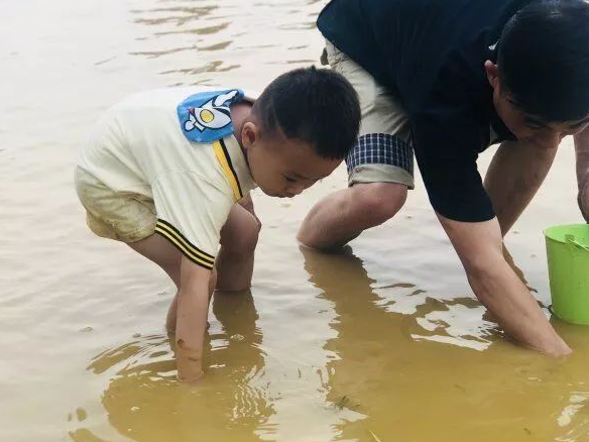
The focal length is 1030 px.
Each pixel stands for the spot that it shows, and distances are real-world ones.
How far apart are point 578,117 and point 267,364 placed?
3.78 ft

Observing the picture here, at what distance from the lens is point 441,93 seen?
2897 mm

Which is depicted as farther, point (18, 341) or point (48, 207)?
point (48, 207)

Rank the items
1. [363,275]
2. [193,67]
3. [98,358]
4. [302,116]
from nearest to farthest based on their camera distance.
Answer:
[302,116], [98,358], [363,275], [193,67]

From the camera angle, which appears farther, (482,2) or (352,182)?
(352,182)

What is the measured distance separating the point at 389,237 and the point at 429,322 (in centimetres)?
71

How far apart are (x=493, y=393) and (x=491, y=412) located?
0.34 feet

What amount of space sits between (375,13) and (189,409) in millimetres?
1342

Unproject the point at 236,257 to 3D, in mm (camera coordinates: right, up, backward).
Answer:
(-191, -121, -3422)

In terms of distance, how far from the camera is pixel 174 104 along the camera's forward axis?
297cm

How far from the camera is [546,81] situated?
254cm

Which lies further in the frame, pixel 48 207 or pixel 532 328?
pixel 48 207

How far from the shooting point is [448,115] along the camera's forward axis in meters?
2.87

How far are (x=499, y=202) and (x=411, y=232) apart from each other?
431mm

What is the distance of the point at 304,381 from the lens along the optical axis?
2969 millimetres

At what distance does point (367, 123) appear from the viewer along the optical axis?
11.2 ft

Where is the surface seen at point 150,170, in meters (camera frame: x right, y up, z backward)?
(-0.40, 0.14, -2.88)

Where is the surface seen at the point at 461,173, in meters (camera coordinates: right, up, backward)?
(0.48, 0.14, -2.94)

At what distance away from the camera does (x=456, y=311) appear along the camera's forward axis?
11.1ft

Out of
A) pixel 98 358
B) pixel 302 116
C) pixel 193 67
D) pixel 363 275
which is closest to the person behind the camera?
pixel 302 116

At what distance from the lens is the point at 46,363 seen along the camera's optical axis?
3.08 m

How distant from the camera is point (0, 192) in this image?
14.2 feet

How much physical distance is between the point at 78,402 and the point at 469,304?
1325mm
